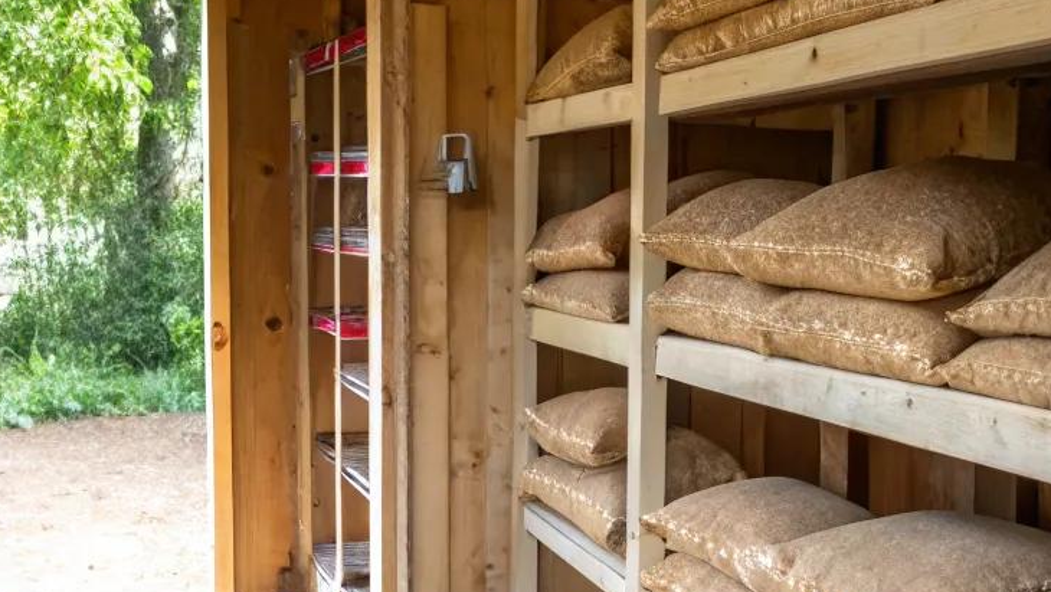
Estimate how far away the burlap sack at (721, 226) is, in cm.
237.3
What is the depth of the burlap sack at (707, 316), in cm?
232.0
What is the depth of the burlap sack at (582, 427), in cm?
289.8
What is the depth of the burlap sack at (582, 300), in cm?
286.7
